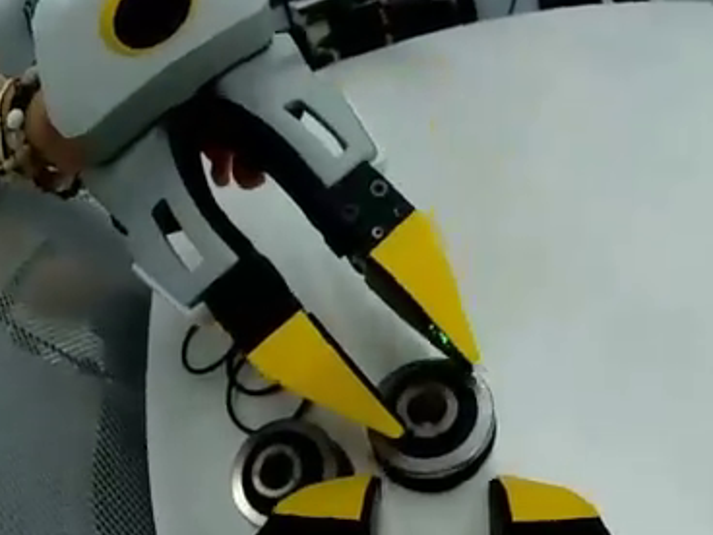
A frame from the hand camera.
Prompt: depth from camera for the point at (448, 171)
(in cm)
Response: about 24.8 centimetres

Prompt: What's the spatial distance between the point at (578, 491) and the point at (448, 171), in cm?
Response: about 19.8 centimetres

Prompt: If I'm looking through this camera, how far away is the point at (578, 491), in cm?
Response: about 10.2 centimetres

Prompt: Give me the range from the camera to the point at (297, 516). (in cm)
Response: about 8.0 centimetres

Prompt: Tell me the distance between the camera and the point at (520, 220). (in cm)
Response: about 19.8 centimetres

